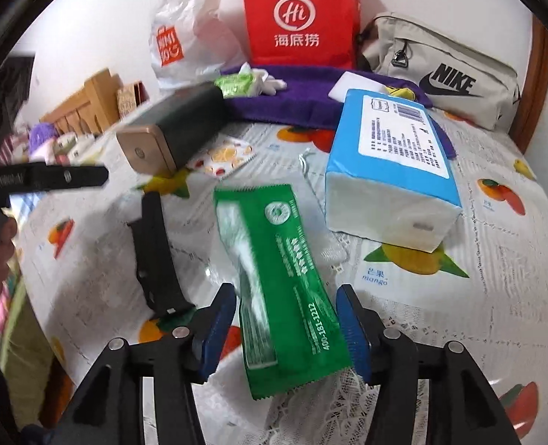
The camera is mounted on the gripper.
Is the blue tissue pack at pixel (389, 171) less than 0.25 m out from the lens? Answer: yep
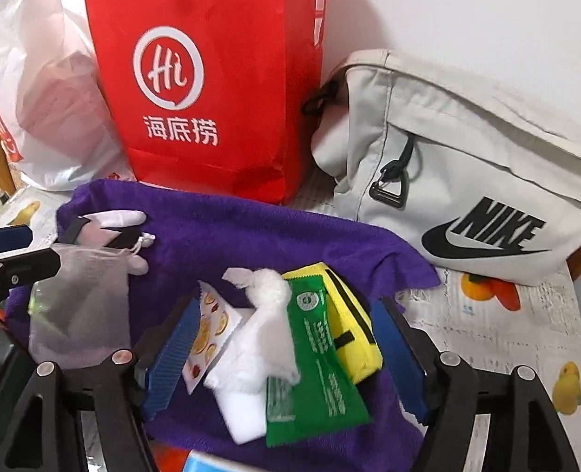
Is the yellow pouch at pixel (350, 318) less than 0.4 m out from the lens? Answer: yep
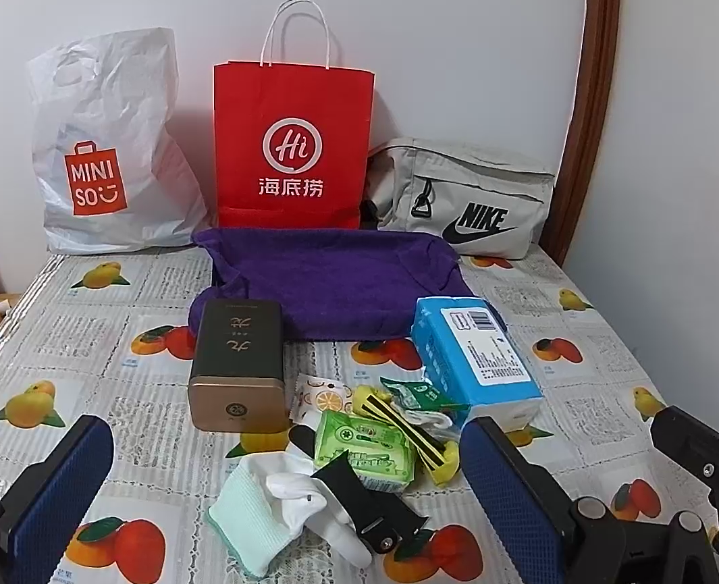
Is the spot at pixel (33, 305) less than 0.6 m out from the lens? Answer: yep
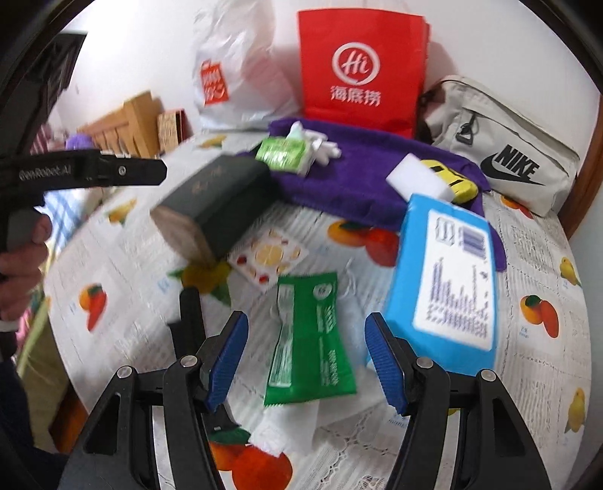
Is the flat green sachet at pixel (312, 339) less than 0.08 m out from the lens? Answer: nope
